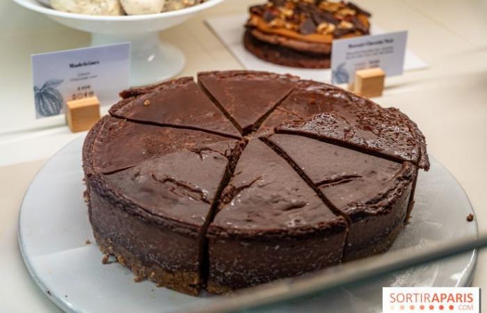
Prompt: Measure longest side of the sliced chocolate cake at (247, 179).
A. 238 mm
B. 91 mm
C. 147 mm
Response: A

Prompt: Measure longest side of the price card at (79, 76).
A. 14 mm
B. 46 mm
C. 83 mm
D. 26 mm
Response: C

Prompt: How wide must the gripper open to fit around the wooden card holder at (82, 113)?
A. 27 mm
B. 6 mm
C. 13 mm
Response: A

